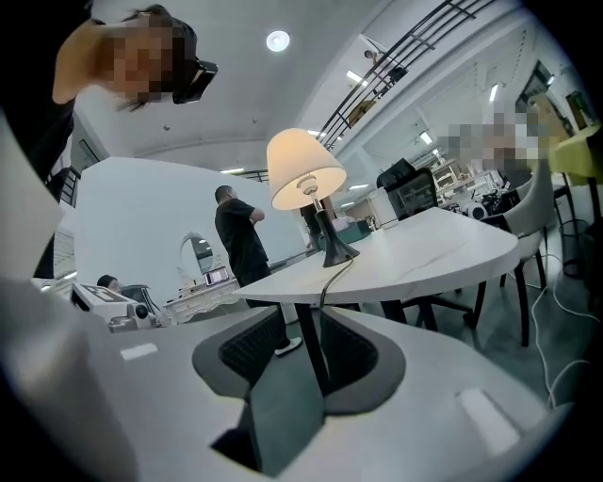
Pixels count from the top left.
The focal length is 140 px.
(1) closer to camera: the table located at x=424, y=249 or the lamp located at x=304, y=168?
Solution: The table sits closer.
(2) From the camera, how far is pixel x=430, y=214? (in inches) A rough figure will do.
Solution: Its depth is about 15in.
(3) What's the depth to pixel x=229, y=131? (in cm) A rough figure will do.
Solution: About 411cm.
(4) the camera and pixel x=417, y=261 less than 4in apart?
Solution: No
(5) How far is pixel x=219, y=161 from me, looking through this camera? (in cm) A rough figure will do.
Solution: About 510cm.
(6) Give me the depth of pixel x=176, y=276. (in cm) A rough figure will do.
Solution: 154cm from the camera.
